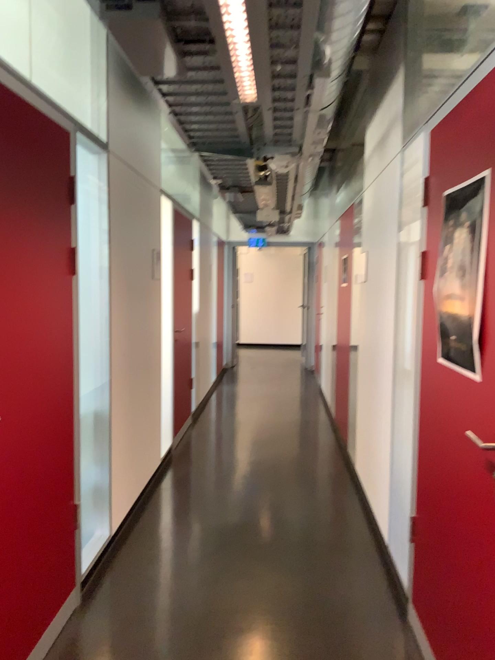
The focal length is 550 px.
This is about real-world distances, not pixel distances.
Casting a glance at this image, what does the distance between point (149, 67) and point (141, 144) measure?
5.38 ft

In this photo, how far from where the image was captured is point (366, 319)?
3.64m

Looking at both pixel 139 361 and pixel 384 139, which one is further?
pixel 139 361

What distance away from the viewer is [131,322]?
11.2 feet

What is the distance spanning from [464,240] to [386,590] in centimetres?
178

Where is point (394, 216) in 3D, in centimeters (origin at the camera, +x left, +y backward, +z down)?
(-76, -287, -58)

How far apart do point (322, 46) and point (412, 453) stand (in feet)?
5.49

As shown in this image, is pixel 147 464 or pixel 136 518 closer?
pixel 136 518

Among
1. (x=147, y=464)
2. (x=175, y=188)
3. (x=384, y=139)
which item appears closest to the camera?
(x=384, y=139)

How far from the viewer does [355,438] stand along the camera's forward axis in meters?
4.18

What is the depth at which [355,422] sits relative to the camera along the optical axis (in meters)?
4.32

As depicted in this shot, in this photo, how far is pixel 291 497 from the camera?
3.76 metres

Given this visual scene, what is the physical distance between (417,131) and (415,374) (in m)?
1.16

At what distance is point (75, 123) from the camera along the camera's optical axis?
2408mm

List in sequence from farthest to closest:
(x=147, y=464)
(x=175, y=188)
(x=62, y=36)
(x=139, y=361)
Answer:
(x=175, y=188) > (x=147, y=464) > (x=139, y=361) > (x=62, y=36)

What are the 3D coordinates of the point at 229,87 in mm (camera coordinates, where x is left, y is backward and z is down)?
(75, -2168, -948)

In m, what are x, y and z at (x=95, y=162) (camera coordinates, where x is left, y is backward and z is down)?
(0.75, -2.69, -0.81)

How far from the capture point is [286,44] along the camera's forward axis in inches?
76.7

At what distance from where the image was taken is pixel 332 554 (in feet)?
9.79

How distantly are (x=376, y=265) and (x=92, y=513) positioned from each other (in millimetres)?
2097

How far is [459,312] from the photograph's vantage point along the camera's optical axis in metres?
1.77

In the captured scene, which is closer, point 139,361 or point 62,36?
point 62,36

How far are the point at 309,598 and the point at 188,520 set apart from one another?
3.38ft
